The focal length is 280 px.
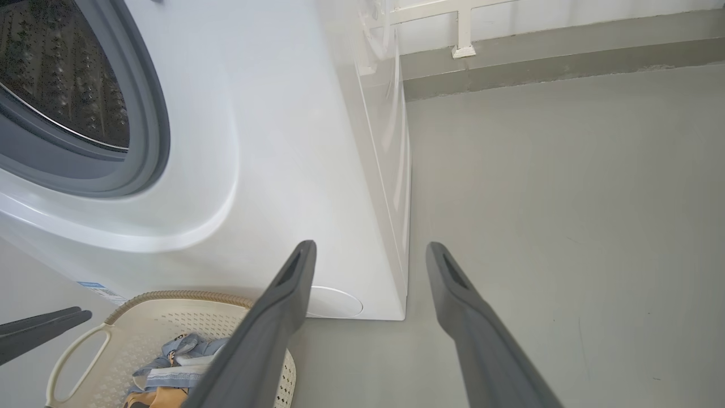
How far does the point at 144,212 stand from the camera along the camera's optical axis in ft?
1.042

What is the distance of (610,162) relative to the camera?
54.1cm

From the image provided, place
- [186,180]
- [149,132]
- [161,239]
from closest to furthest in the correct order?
[149,132]
[186,180]
[161,239]

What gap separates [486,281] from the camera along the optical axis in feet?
1.430

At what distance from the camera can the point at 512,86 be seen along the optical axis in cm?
83.7

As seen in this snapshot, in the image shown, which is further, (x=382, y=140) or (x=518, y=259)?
(x=518, y=259)

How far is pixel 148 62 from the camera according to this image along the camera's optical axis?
18.4 cm

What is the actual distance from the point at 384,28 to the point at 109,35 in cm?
27.4

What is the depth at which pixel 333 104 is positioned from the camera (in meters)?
0.169

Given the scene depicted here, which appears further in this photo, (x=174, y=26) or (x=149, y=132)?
(x=149, y=132)

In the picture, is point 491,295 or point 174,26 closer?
point 174,26

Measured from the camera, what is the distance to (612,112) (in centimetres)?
64.8

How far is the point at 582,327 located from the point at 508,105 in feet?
2.004

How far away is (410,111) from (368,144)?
2.277 feet

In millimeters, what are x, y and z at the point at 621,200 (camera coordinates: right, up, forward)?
(457, 7, 475)

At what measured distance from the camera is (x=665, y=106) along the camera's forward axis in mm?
619

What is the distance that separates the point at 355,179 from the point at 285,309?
14.7cm

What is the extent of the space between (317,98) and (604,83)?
94.1cm

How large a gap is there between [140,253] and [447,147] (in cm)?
64.4

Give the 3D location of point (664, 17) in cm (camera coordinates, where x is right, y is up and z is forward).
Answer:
(93.9, 58.0, 79.1)

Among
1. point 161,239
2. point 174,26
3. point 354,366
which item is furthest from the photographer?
point 354,366

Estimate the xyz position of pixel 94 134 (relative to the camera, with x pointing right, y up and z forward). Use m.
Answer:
(-0.359, 0.095, 0.362)

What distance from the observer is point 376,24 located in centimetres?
28.7
